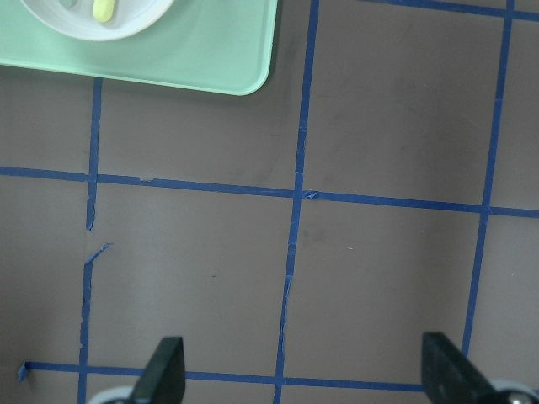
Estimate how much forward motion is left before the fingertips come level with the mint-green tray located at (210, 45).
0.311 m.
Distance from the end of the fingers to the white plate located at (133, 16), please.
0.425 m.
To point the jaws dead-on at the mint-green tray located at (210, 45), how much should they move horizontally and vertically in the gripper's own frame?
Left 0.084 m, then up 0.208 m.
